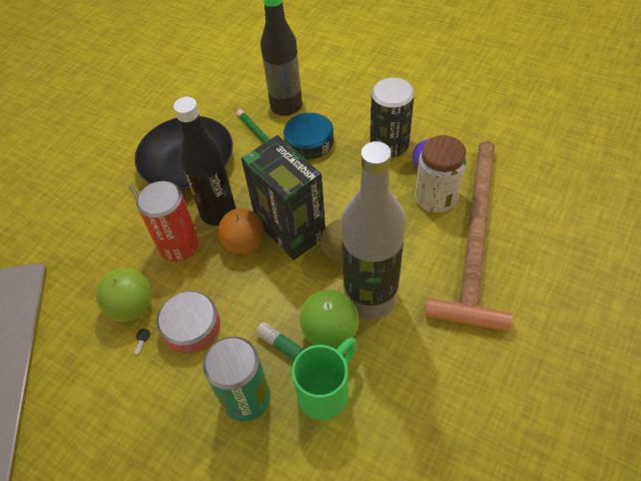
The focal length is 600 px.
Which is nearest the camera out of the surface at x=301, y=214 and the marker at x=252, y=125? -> Looks like the surface at x=301, y=214.
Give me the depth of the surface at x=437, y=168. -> Approximately 34.2 inches.
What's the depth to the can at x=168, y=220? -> Roughly 33.0 inches from the viewpoint.
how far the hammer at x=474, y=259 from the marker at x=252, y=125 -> That's roughly 17.8 inches.
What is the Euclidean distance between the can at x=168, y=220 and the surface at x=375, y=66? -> Around 21.3 inches.
